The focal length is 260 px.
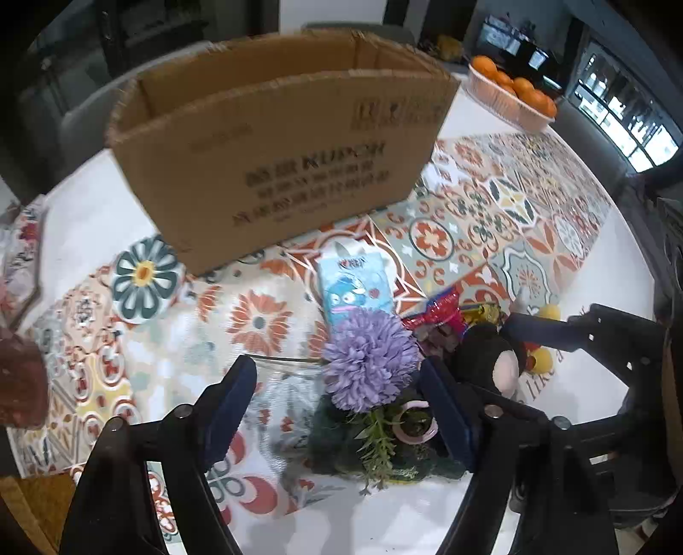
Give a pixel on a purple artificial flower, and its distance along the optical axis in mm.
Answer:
(369, 359), 127 mm

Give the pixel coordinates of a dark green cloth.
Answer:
(342, 444)

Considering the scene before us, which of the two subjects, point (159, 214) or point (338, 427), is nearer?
point (159, 214)

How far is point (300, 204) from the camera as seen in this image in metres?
0.194

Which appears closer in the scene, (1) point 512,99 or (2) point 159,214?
(2) point 159,214

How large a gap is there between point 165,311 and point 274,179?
0.151m

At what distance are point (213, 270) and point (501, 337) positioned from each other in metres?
0.239

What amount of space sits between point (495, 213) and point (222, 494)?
1.376ft

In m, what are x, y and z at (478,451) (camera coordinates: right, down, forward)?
(0.042, 0.049, 0.060)

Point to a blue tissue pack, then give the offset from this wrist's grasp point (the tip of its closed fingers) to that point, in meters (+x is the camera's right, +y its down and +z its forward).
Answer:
(357, 282), offset (0.014, -0.041, 0.065)

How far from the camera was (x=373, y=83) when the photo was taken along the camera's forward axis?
116 mm

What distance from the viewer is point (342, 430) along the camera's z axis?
0.151 metres

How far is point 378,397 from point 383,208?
0.198 metres

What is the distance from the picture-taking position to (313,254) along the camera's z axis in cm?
23.3

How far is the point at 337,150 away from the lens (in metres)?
0.159

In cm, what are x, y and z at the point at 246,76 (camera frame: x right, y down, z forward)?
(-8.9, -20.7, 18.0)

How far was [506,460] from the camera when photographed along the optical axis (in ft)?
0.161

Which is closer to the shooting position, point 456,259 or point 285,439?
point 285,439

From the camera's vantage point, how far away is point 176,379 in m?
0.178

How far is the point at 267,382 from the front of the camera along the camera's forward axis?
0.615 ft
